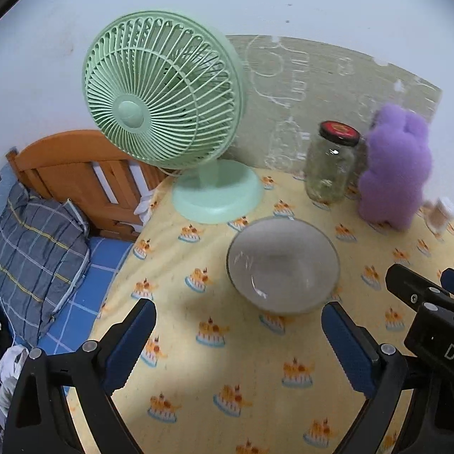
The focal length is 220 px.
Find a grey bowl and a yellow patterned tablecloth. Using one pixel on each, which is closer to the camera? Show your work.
Grey bowl: pixel (282, 264), depth: about 26.9 cm
Yellow patterned tablecloth: pixel (243, 376), depth: about 21.8 cm
Compare the depths: 21.8 < 26.9
Answer: yellow patterned tablecloth
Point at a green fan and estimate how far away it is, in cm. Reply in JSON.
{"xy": [165, 95], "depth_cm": 15.8}
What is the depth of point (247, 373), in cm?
22.0
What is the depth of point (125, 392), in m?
0.196
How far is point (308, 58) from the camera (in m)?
0.255
